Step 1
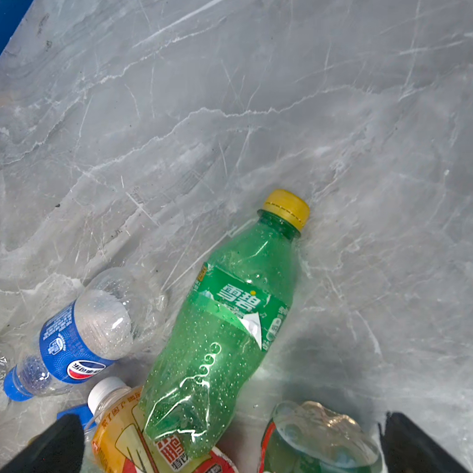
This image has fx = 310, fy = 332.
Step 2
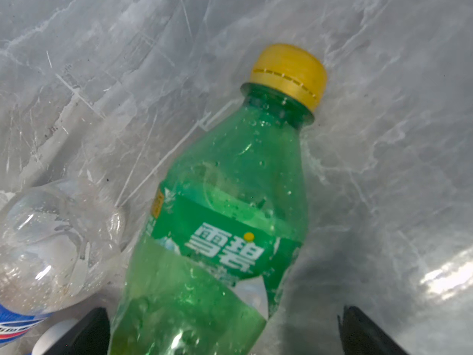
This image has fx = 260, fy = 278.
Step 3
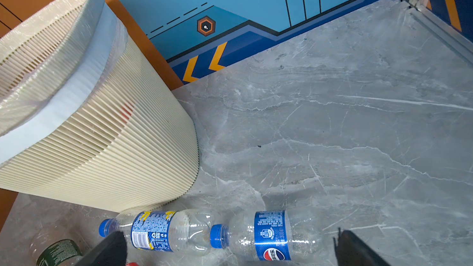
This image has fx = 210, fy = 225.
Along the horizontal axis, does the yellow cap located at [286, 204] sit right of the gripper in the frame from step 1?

yes

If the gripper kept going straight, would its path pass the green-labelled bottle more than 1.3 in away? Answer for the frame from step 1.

no

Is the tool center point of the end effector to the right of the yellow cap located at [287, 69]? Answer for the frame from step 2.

no

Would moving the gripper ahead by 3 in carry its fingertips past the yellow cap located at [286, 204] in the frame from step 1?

no

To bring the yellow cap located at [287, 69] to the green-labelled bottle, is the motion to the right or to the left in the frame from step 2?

left

